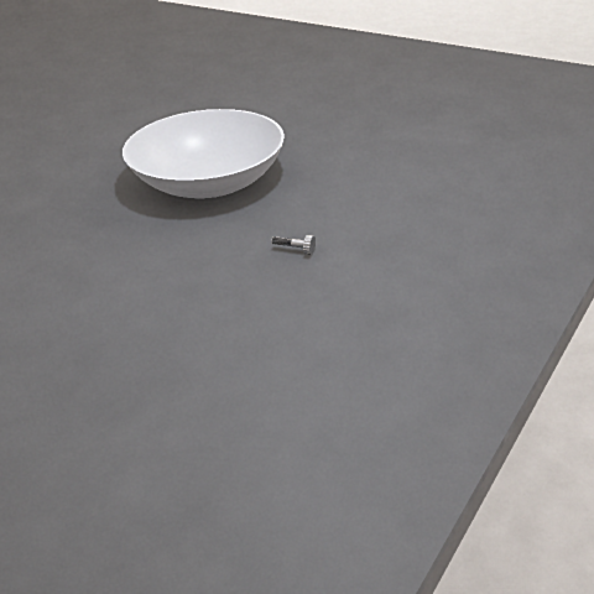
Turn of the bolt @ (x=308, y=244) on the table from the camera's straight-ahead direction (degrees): 67 deg
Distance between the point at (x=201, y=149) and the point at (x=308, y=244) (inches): 10.4in
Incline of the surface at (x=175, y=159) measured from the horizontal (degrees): 34 deg
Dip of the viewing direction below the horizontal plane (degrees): 37 deg
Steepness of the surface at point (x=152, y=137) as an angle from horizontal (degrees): 60 deg
